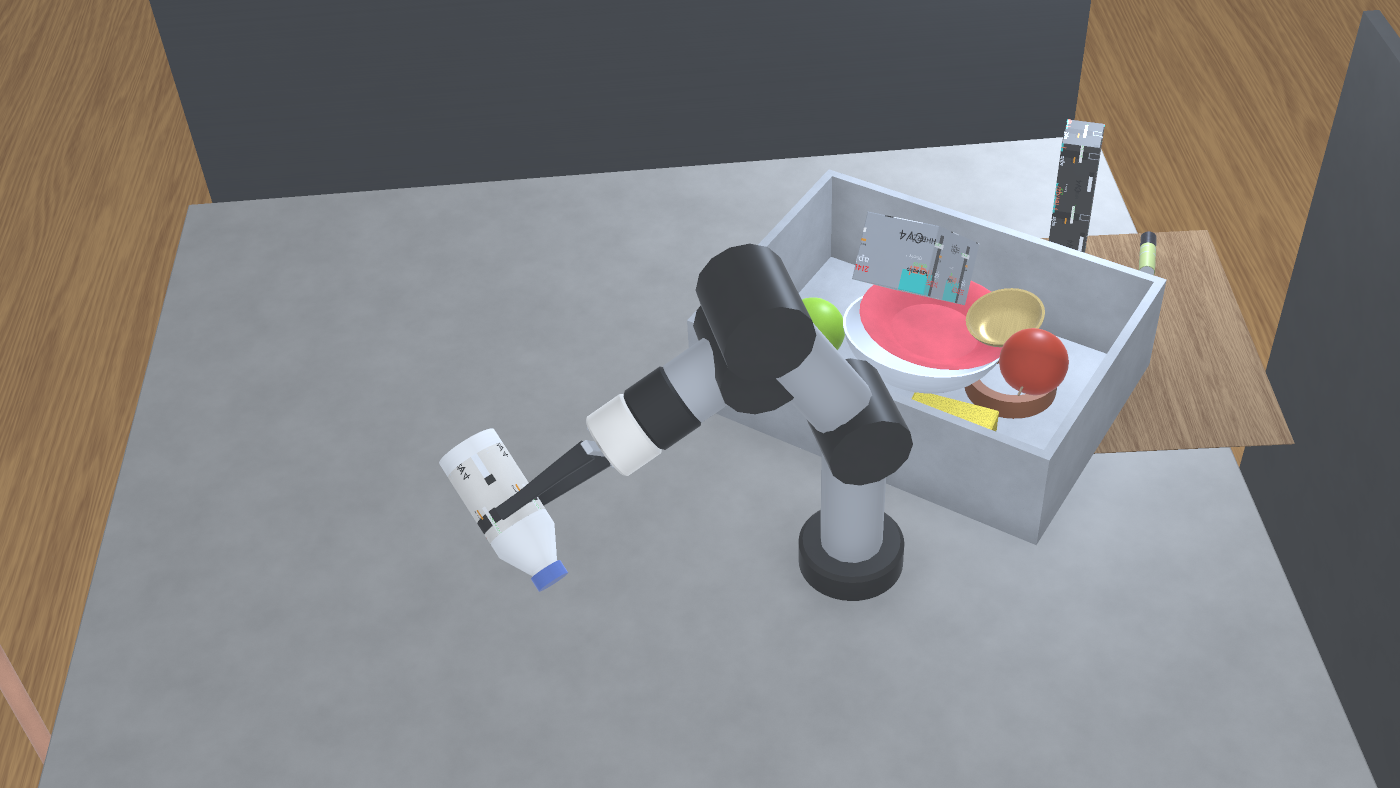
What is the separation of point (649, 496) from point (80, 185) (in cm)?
244.4

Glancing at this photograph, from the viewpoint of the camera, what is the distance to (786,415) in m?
1.674

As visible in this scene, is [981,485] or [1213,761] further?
[981,485]

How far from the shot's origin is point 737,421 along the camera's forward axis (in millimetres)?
1726

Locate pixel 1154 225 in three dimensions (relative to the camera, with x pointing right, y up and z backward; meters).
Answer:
(0.942, 0.349, -3.356)

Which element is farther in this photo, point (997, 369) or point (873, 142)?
point (873, 142)

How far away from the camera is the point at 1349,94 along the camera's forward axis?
2.051 meters

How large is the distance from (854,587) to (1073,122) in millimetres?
608

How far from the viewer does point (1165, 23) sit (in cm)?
391.5

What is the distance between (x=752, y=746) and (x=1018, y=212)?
82.8 cm

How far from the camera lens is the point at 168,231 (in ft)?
11.437

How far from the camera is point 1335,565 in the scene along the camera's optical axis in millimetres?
2213

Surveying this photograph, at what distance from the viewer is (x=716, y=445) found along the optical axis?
170.5 cm

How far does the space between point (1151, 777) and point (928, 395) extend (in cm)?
46.8

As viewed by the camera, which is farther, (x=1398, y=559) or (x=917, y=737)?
(x=1398, y=559)

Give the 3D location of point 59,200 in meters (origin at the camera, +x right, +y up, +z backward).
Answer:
(-1.418, 0.428, -3.585)

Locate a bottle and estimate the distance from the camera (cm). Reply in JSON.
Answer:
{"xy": [492, 487], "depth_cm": 138.1}

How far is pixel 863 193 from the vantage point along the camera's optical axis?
1826 mm
